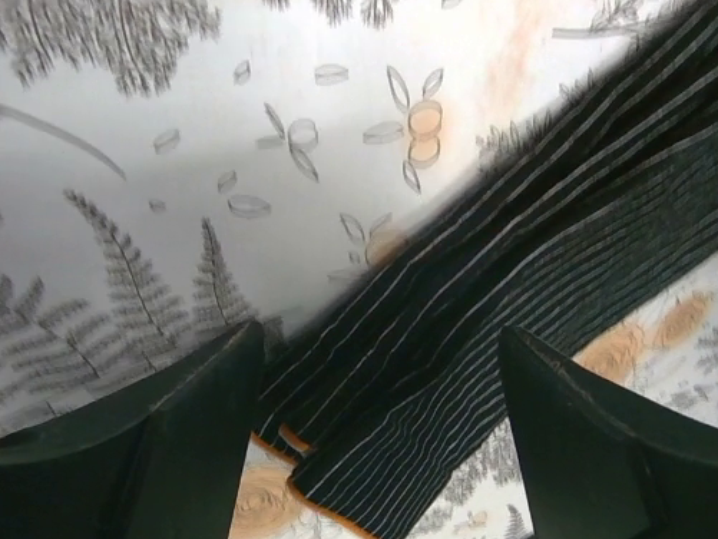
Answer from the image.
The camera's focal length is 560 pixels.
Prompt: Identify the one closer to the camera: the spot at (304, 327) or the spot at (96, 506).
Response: spot at (96, 506)

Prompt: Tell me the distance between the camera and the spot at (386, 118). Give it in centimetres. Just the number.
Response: 13.5

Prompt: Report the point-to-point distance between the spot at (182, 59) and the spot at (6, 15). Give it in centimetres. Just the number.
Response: 2.9

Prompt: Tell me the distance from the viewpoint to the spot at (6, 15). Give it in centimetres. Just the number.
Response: 9.8

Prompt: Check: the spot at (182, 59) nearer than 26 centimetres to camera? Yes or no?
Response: Yes

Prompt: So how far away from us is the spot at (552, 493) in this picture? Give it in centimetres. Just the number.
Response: 10.3

